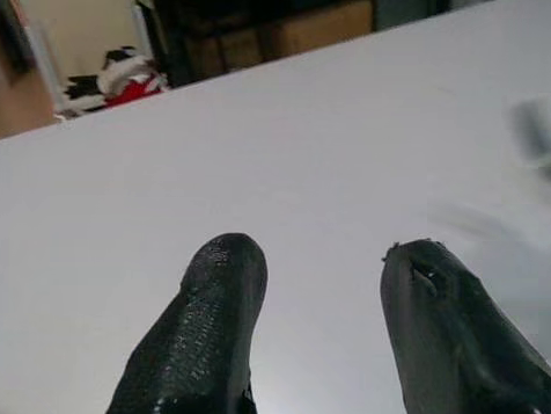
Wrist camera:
Q: How much is the distance from the spot at pixel (514, 341) to the spot at pixel (514, 336) in mm? Reply in plain English.
A: Around 1 mm.
Q: Would you say the spot at pixel (425, 216) or the spot at pixel (441, 281) is farther from the camera? Reply in plain English.
A: It would be the spot at pixel (425, 216).
Q: Could you estimate how far the spot at pixel (465, 297) is from the camera in mm? Reply in plain English.
A: 73 mm or so.
Q: What's the camera's distance to the spot at pixel (478, 306) in mm? Reply in plain English.
A: Roughly 70 mm.
